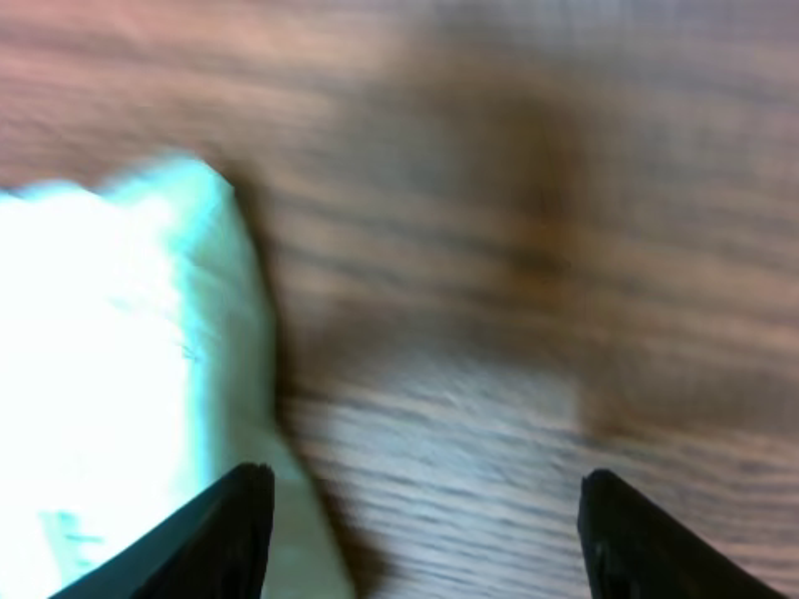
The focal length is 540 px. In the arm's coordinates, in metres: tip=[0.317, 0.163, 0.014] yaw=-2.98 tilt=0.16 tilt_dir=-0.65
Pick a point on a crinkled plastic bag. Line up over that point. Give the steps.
Crinkled plastic bag: at (89, 315)
Spot straight below the gripper: (439, 436)
Offset right in the image ~ -0.068 m
Offset up in the image ~ 0.026 m
Image right, in the arm's axes = (cos(yaw), sin(yaw)) = (cos(-2.98), sin(-2.98)) = (-0.987, -0.161)
Image up, in the arm's axes = (-sin(yaw), cos(yaw)) = (0.161, -0.987)
Move = offset right * image right + offset up * image up = -0.068 * (-0.987, -0.161) + 0.026 * (0.161, -0.987) = (0.071, -0.015) m
Goal = tip + move = (0.317, 0.163) + (0.071, -0.015) = (0.388, 0.148) m
Length of the move = sqrt(0.071**2 + (-0.015)**2) = 0.073 m
Already lined up (within 0.02 m)? 0.073 >= 0.02, so no
